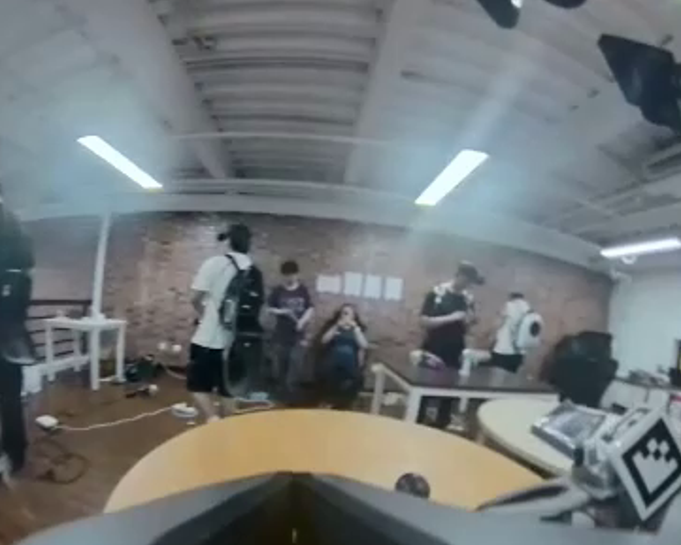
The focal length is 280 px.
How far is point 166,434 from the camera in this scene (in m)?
1.695

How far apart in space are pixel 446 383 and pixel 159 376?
131.29 inches

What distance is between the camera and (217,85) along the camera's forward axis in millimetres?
2187

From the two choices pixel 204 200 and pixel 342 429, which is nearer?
pixel 342 429

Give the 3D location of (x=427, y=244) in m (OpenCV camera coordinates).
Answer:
(1.198, -0.408, 4.022)

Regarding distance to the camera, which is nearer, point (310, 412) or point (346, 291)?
point (310, 412)

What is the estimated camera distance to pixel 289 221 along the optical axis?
3.823m

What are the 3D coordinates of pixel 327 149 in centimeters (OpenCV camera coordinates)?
(-12.5, -142.4, 330.2)

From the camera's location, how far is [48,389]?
183.1cm

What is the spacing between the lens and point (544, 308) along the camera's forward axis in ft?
13.782

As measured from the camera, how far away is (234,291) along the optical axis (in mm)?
1663

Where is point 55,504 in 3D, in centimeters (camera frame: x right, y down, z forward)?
(-135.9, 105.8, 64.2)

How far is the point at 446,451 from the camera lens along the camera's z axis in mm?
677

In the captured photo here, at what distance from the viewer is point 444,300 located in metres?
2.387

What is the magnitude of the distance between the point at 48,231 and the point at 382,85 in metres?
5.143

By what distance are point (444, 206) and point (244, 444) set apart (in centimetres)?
380.9

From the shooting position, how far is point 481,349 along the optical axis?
3.974m

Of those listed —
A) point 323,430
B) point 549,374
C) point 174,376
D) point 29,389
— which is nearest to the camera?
point 323,430

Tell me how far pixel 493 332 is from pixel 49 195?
7353mm

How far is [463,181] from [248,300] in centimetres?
320.1

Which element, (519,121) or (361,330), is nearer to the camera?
(519,121)

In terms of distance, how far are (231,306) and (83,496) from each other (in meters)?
1.393

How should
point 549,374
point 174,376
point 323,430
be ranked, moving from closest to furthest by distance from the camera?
point 323,430 < point 174,376 < point 549,374
